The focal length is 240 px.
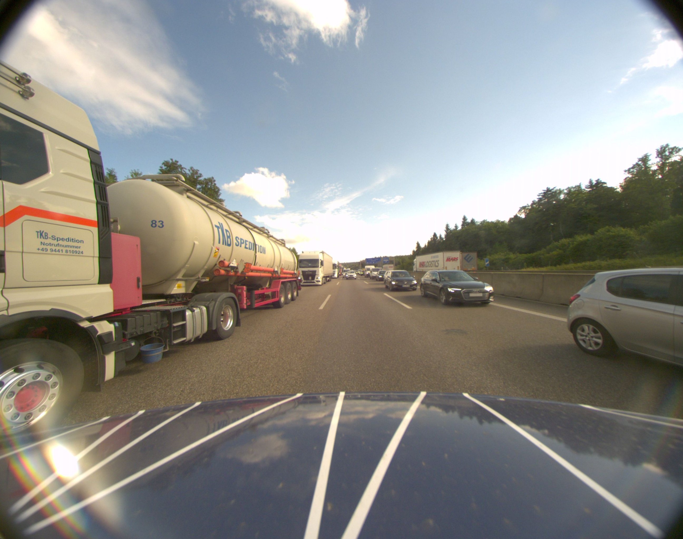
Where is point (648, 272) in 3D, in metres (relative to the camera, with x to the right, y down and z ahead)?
(25.54, 0.05, 20.02)

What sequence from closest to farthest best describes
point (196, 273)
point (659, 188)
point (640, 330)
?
point (640, 330) < point (196, 273) < point (659, 188)

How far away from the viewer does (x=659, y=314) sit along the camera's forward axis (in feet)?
10.2

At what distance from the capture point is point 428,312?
30.0 feet

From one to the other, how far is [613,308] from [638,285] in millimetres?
438

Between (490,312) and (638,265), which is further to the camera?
(638,265)

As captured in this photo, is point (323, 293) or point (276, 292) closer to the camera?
point (276, 292)

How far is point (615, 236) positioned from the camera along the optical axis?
108ft

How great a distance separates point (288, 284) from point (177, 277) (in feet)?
26.2

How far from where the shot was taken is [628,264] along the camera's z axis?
25411 mm

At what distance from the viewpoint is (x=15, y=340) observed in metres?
2.09

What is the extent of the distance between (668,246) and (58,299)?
156ft

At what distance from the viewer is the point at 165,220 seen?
14.6 ft

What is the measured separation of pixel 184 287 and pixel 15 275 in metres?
2.67

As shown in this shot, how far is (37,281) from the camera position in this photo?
2.28 metres

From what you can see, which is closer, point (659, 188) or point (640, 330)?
point (640, 330)

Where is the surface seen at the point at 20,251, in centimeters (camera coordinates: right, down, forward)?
(-291, -18, 217)

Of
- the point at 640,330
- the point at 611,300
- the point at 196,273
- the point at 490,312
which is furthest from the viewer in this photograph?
the point at 490,312

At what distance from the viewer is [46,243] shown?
235cm

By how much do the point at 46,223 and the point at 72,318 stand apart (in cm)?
99

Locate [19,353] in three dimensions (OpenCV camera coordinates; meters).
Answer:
(-3.56, 0.89, 2.64)

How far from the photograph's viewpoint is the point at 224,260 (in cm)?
611

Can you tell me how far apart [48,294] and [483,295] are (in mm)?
10556
